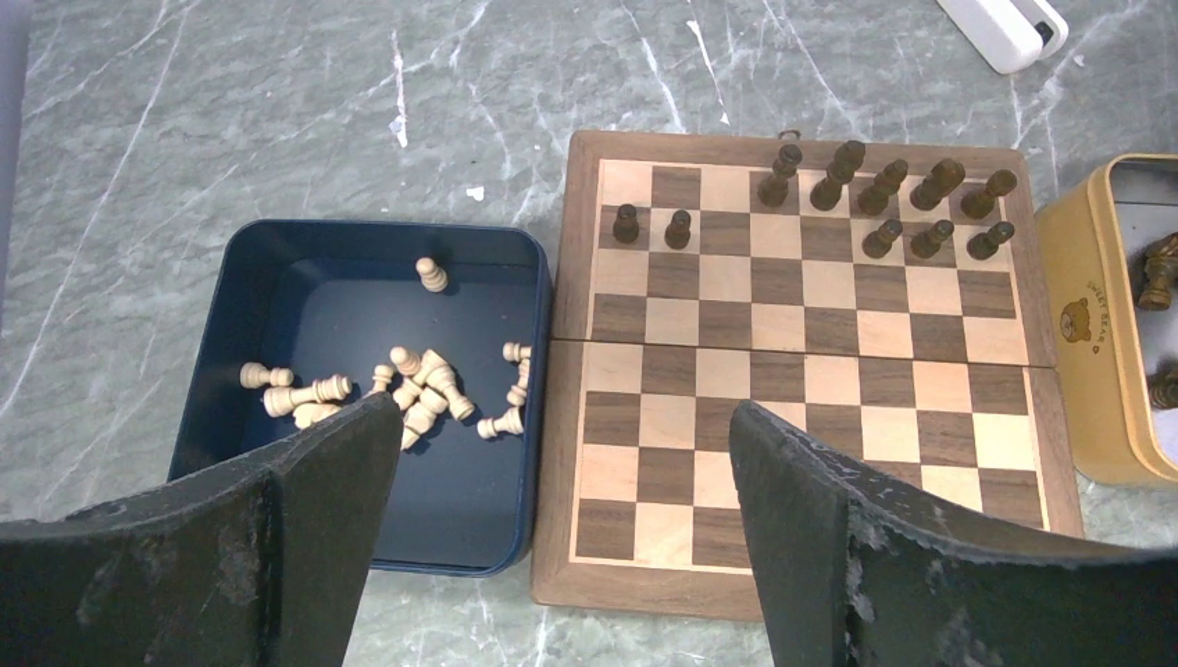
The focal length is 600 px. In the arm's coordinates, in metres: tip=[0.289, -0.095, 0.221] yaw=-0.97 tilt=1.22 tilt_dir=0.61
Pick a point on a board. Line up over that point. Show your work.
Board: pixel (889, 348)
Spot straight below the gripper: (583, 481)
Gap right in the image ≈ 0.174 m
Gap up in the image ≈ 0.076 m
Image right, in the arm's axes = (cos(yaw), sin(yaw)) = (cos(-0.97), sin(-0.97)) = (0.565, -0.825)
Image up, in the arm's axes = (-sin(yaw), cos(yaw)) = (0.825, 0.565)
Move = gap right * image right + gap up * image up = 0.174 * (0.565, -0.825) + 0.076 * (0.825, 0.565) = (0.161, -0.101) m
Target = tip + move = (0.289, -0.095) + (0.161, -0.101) = (0.450, -0.196) m
Length of the move = sqrt(0.161^2 + (-0.101)^2) = 0.190 m
Lined up before the move (within 0.02 m)? 0.190 >= 0.02, so no
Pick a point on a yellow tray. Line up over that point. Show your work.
Yellow tray: pixel (1098, 225)
Spot straight below the gripper: (583, 481)
Gap right in the image ≈ 0.289 m
Gap up in the image ≈ 0.141 m
Image right, in the arm's axes = (cos(yaw), sin(yaw)) = (cos(-0.97), sin(-0.97)) = (0.565, -0.825)
Image up, in the arm's axes = (-sin(yaw), cos(yaw)) = (0.825, 0.565)
Move = gap right * image right + gap up * image up = 0.289 * (0.565, -0.825) + 0.141 * (0.825, 0.565) = (0.280, -0.159) m
Target = tip + move = (0.289, -0.095) + (0.280, -0.159) = (0.569, -0.254) m
Length of the move = sqrt(0.280^2 + (-0.159)^2) = 0.322 m
Lined up before the move (within 0.02 m)? 0.322 >= 0.02, so no
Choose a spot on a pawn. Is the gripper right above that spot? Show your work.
Pawn: pixel (984, 243)
Spot straight below the gripper: (583, 481)
Gap right in the image ≈ 0.233 m
Gap up in the image ≈ 0.136 m
Image right, in the arm's axes = (cos(yaw), sin(yaw)) = (cos(-0.97), sin(-0.97)) = (0.565, -0.825)
Image up, in the arm's axes = (-sin(yaw), cos(yaw)) = (0.825, 0.565)
Move = gap right * image right + gap up * image up = 0.233 * (0.565, -0.825) + 0.136 * (0.825, 0.565) = (0.244, -0.115) m
Target = tip + move = (0.289, -0.095) + (0.244, -0.115) = (0.533, -0.210) m
Length of the move = sqrt(0.244^2 + (-0.115)^2) = 0.270 m
Lined up (within 0.02 m)? 0.270 >= 0.02, so no
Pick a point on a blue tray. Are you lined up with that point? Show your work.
Blue tray: pixel (321, 298)
Spot straight below the gripper: (583, 481)
Gap right in the image ≈ -0.173 m
Gap up in the image ≈ 0.115 m
Image right, in the arm's axes = (cos(yaw), sin(yaw)) = (cos(-0.97), sin(-0.97)) = (0.565, -0.825)
Image up, in the arm's axes = (-sin(yaw), cos(yaw)) = (0.825, 0.565)
Move = gap right * image right + gap up * image up = -0.173 * (0.565, -0.825) + 0.115 * (0.825, 0.565) = (-0.003, 0.208) m
Target = tip + move = (0.289, -0.095) + (-0.003, 0.208) = (0.286, 0.113) m
Length of the move = sqrt((-0.003)^2 + 0.208^2) = 0.208 m
Lined up (within 0.02 m)? 0.208 >= 0.02, so no
